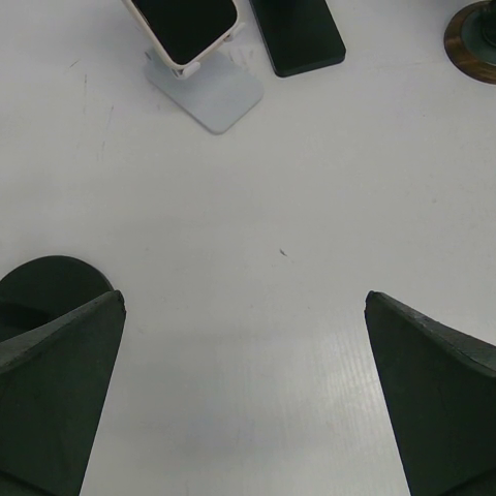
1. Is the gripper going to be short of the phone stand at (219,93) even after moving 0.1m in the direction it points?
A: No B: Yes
B
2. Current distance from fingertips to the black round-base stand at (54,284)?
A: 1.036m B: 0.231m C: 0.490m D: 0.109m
B
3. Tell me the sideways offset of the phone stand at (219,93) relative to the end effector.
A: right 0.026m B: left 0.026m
B
